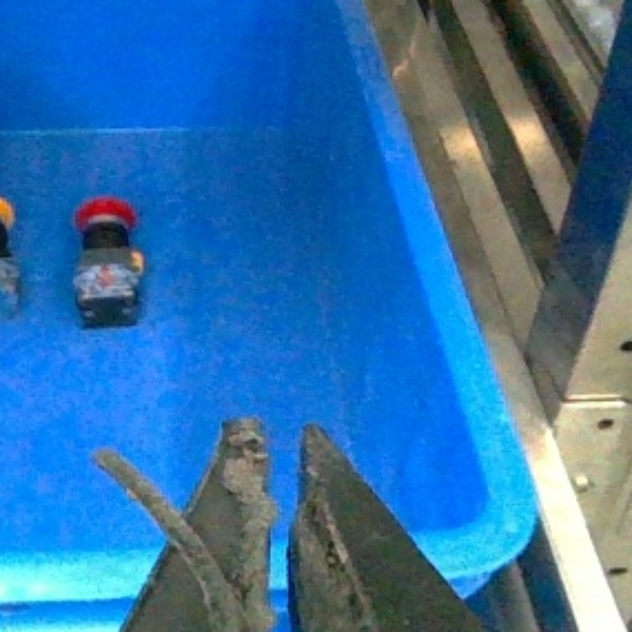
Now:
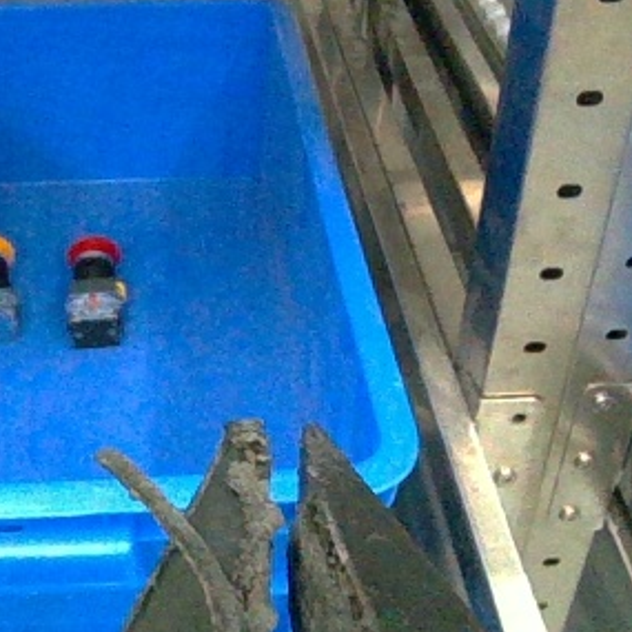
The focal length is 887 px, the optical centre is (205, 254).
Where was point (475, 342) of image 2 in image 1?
[557, 335]
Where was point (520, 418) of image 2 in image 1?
[605, 424]
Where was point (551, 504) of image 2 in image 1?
[625, 513]
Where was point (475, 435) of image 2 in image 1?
[552, 443]
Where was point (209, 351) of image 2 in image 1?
[238, 333]
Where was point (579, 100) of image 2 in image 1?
out of view
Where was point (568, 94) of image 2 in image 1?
out of view
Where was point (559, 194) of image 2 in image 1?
out of view
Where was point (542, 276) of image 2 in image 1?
out of view
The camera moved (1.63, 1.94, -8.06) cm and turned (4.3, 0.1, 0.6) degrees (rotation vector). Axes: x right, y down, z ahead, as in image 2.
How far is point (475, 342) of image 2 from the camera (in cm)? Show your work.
In image 1: (557, 335)
Lens distortion: small
With the camera's turn undone = (557, 335) rotated by (-4.3, -0.1, -0.6) degrees = (560, 399)
Disparity in x = 560 - 475 = 85 px
Pixels from centre = 560 - 205 = 355 px
Depth = (focal length × move right - pixels from centre × move ahead) / disparity = (887 × 1.63 - 355 × (-8.06)) / 85 = (1445.81 - (-2861.3)) / 85 = 4307.11 / 85 = 50.7 cm
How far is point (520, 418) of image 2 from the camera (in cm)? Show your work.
In image 1: (605, 424)
Lens distortion: small
With the camera's turn undone = (605, 424) rotated by (-4.3, -0.1, -0.6) degrees = (612, 490)
Disparity in x = 612 - 520 = 92 px
Pixels from centre = 612 - 205 = 407 px
Depth = (focal length × move right - pixels from centre × move ahead) / disparity = (887 × 1.63 - 407 × (-8.06)) / 92 = (1445.81 - (-3280.42)) / 92 = 4726.23 / 92 = 51.4 cm
